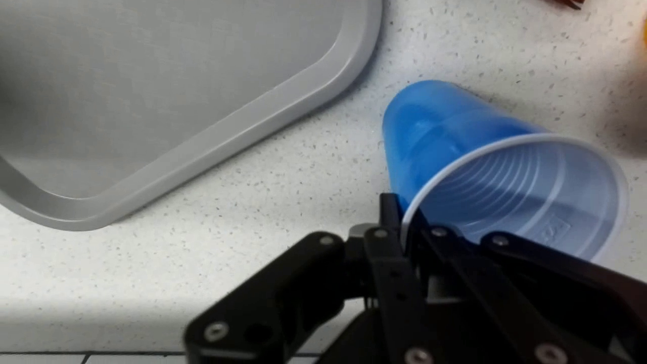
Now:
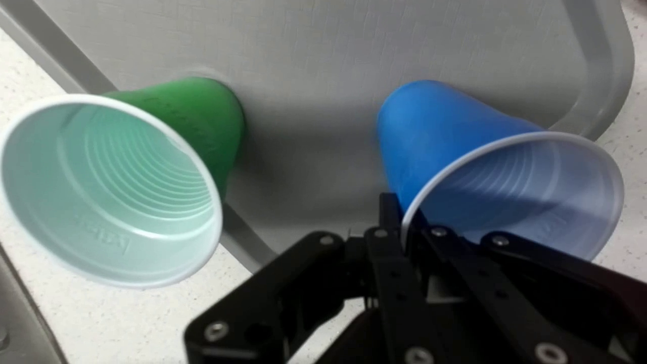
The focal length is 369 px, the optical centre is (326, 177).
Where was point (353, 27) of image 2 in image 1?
out of view
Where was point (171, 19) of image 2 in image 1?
out of view
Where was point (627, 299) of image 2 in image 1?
on the gripper
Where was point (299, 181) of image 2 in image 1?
[42, 106]
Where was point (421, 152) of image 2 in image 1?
moved
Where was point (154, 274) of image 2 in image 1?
out of view
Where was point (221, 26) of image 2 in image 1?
out of view
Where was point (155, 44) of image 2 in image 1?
out of view
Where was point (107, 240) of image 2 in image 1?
out of view
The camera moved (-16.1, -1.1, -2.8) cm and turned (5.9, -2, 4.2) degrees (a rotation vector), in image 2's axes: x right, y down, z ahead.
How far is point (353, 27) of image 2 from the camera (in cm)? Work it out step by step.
Same point in image 1: out of view, so can't triangulate
Depth ~ 23.3 cm
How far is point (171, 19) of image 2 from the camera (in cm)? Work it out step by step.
Same point in image 1: out of view, so can't triangulate
Depth ~ 23.2 cm
